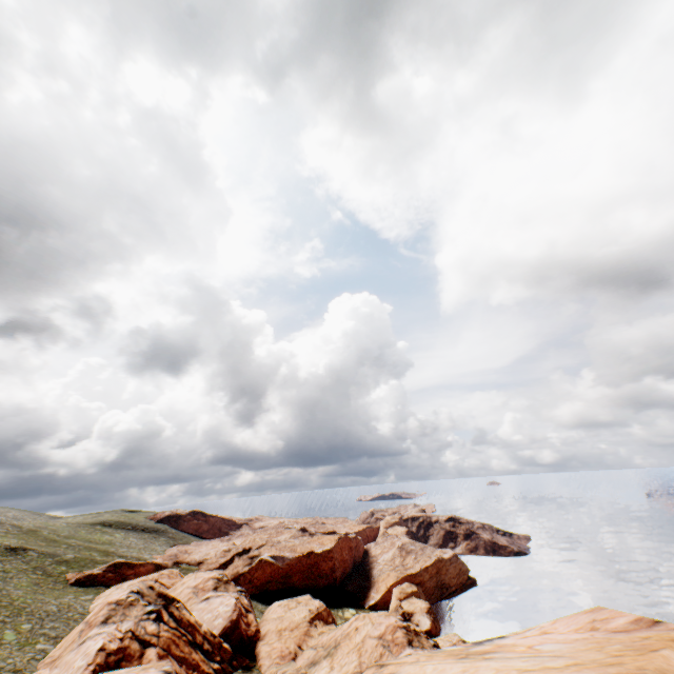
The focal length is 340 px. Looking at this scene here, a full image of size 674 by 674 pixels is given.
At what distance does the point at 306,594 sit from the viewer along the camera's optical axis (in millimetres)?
58125

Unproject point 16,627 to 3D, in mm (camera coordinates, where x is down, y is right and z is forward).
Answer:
(28949, -31996, 33625)

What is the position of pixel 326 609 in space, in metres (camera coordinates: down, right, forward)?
(38.67, -1.42, 47.88)

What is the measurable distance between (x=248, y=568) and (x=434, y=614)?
1296 inches

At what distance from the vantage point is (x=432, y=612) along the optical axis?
181 feet

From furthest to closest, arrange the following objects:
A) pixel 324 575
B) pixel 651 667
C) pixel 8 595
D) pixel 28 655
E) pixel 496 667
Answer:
pixel 324 575, pixel 8 595, pixel 28 655, pixel 496 667, pixel 651 667

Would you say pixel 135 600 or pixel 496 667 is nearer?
pixel 496 667

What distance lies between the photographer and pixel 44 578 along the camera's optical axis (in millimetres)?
47344

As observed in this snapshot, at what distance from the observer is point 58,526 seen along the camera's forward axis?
72688mm

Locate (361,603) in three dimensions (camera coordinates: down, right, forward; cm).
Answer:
(5006, 464, 6319)

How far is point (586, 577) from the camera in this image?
239ft

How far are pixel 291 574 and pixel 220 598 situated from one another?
2606 cm

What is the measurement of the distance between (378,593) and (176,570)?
37.0 m

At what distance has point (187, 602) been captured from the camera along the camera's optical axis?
141 ft

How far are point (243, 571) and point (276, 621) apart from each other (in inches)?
771

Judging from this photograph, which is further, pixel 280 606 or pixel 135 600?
pixel 280 606

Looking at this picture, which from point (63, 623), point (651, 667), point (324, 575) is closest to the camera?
point (651, 667)

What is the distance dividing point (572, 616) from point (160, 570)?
72913 millimetres

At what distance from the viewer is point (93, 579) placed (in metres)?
50.0

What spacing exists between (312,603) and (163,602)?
22.9 metres

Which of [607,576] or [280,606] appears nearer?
[280,606]

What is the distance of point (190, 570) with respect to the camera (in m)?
63.8

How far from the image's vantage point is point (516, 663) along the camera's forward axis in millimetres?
4145
